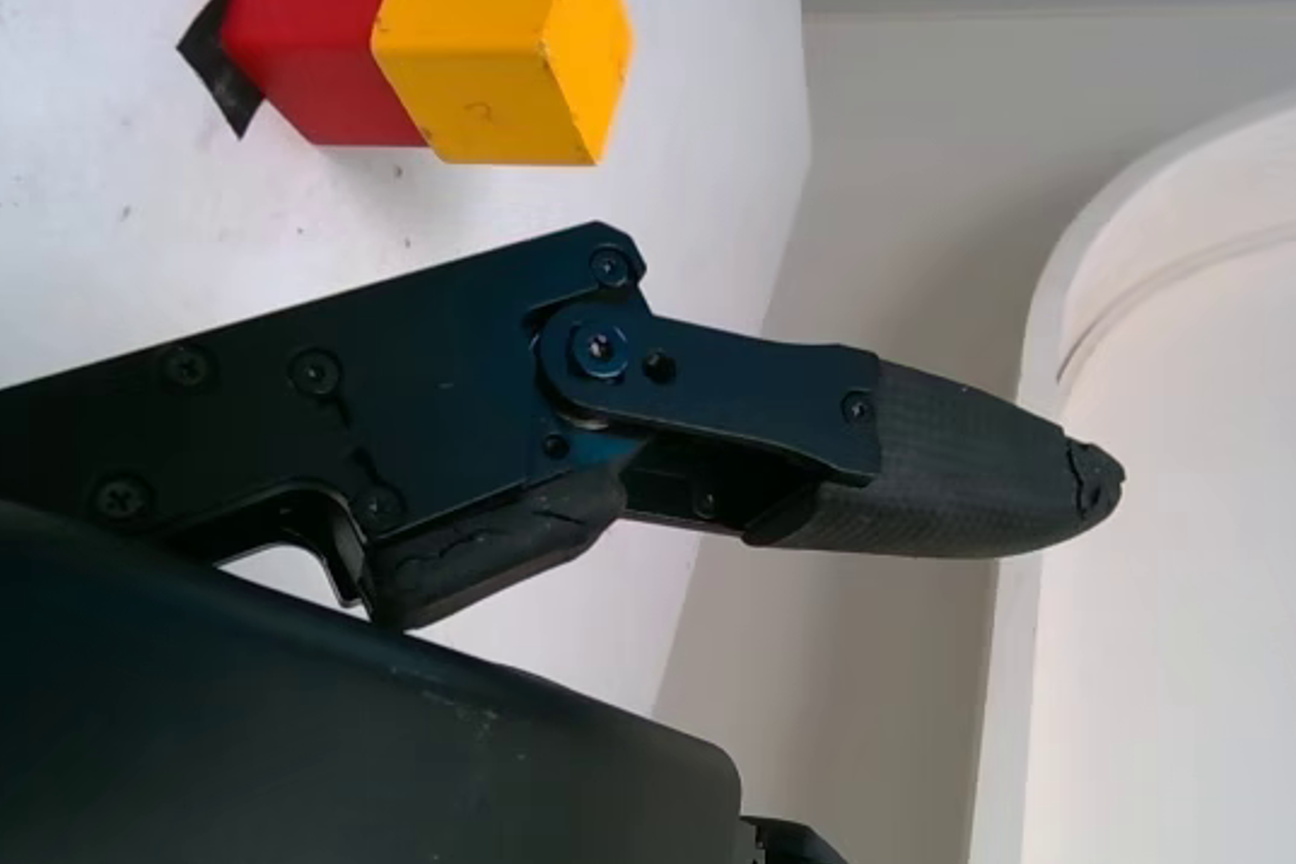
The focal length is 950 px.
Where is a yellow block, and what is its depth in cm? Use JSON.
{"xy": [498, 30], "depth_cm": 23.6}
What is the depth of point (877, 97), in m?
1.316
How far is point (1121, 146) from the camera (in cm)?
121.3
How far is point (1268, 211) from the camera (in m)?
1.082
